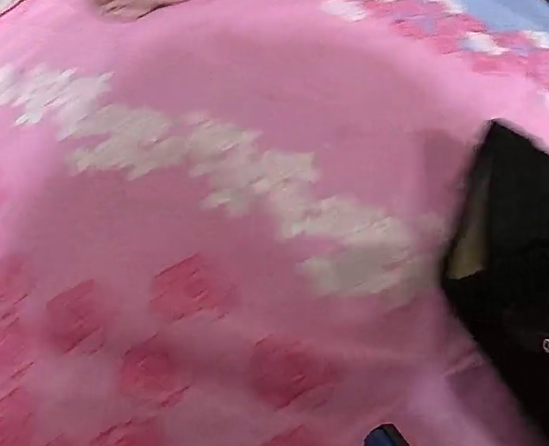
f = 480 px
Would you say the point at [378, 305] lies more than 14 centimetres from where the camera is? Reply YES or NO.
YES.
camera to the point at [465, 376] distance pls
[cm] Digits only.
19
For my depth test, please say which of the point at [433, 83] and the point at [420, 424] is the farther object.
point at [433, 83]
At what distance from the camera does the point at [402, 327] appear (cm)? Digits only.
20
